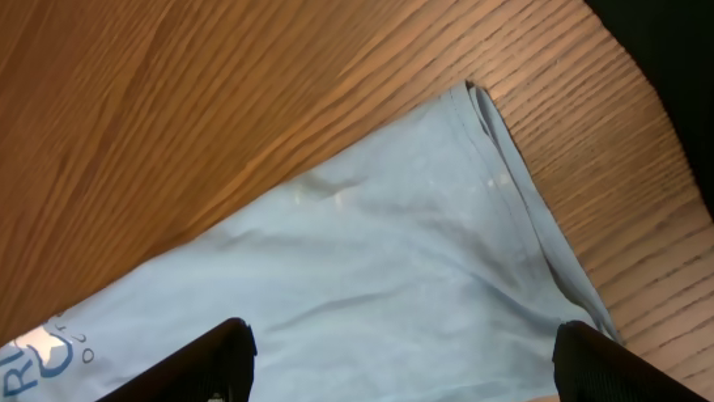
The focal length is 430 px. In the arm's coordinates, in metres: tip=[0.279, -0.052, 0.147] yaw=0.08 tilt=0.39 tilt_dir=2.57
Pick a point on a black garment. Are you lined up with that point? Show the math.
Black garment: pixel (713, 16)
Spot straight below the gripper: (490, 201)
Offset right in the picture ≈ 0.094 m
Offset up in the picture ≈ 0.093 m
Picture right, in the arm's axes = (cos(yaw), sin(yaw)) = (cos(0.08), sin(0.08)) = (0.997, 0.080)
Picture up, in the arm's axes = (-sin(yaw), cos(yaw)) = (-0.080, 0.997)
Move = offset right · picture right + offset up · picture up = 0.094 · (0.997, 0.080) + 0.093 · (-0.080, 0.997) = (0.086, 0.100) m
Goal = tip + move = (0.279, -0.052) + (0.086, 0.100) = (0.365, 0.048) m
Distance to move = √(0.086² + 0.100²) = 0.132 m
Lined up (within 0.02 m)? 0.132 ≥ 0.02, so no
